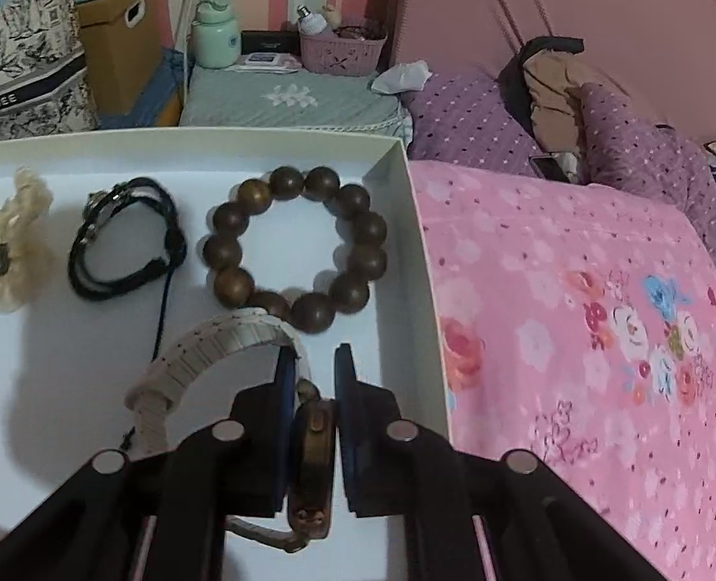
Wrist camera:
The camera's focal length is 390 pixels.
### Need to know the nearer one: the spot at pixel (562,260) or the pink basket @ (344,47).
The spot at pixel (562,260)

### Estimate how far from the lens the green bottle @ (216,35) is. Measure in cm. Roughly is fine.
67 cm

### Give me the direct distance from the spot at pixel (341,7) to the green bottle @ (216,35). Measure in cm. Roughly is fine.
30 cm

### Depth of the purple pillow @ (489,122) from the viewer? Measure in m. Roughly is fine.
0.68 m

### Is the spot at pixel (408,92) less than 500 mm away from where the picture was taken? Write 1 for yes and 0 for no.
0

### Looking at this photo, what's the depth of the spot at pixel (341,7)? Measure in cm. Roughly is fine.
75 cm

